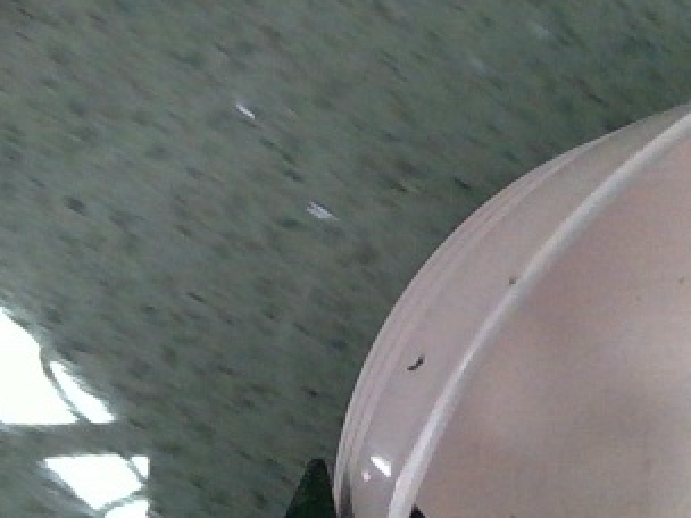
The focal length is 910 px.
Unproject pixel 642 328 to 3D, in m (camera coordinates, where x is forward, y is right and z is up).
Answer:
(0.146, 0.046, -0.011)

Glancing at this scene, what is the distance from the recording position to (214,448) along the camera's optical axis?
0.540ft

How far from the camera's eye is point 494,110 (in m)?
0.170

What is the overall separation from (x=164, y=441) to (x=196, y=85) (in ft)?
0.216

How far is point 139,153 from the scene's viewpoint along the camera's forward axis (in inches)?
6.42

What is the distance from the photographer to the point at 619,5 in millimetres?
172

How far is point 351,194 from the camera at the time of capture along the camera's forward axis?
167 millimetres

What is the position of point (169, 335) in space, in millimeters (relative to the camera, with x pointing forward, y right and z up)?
(163, -32, -14)

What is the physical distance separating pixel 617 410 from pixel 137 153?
93 millimetres

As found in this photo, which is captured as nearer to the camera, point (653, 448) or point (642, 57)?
point (653, 448)

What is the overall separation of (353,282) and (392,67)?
4.0cm

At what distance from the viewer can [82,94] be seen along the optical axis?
0.532ft

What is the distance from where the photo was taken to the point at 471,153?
6.66 inches

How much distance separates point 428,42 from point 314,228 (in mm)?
40

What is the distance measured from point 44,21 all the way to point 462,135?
0.079m

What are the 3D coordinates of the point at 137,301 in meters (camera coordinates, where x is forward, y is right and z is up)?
(0.163, -0.038, -0.008)

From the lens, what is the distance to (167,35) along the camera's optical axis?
0.164 meters

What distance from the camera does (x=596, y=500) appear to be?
0.149 metres
